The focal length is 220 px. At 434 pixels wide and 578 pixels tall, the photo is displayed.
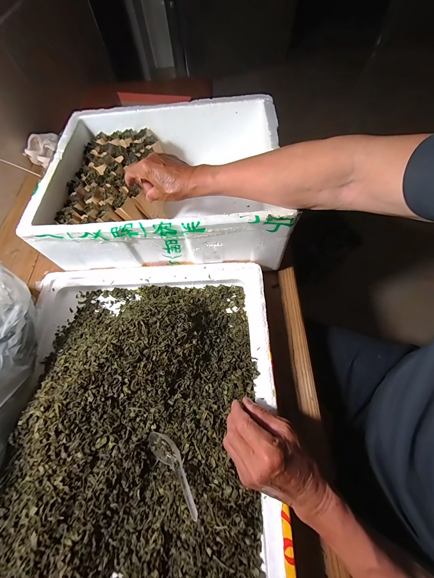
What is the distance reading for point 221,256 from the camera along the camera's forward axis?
1.395 ft

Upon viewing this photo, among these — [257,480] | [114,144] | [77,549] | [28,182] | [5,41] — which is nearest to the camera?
[257,480]

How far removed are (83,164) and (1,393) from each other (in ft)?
1.542

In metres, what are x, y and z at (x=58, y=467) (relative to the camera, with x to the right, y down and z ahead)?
(-0.221, 0.249, 0.311)

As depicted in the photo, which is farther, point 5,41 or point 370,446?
point 5,41

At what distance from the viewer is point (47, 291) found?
45.6 cm

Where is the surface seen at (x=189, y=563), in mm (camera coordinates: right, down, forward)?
(-34, 335, 272)

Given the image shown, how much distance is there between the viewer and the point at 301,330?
0.432 m

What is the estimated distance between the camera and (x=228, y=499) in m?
0.293

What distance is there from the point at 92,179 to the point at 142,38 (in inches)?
75.68

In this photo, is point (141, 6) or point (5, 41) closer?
point (5, 41)

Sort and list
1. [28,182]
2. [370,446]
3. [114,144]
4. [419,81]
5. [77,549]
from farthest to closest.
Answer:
[419,81] → [28,182] → [114,144] → [370,446] → [77,549]

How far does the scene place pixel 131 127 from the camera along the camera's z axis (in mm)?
529

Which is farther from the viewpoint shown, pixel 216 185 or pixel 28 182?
pixel 28 182

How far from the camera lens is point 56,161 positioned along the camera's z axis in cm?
44.1

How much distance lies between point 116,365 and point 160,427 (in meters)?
0.114

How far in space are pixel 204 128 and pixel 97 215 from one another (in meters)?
0.333

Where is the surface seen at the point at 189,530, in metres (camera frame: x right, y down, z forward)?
(-0.035, 0.309, 0.286)

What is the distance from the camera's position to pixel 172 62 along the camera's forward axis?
182.6 cm

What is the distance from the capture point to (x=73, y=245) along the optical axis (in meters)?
0.388

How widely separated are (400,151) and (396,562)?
0.433 metres

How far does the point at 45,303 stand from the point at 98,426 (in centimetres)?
26.9

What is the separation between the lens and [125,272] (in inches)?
17.99
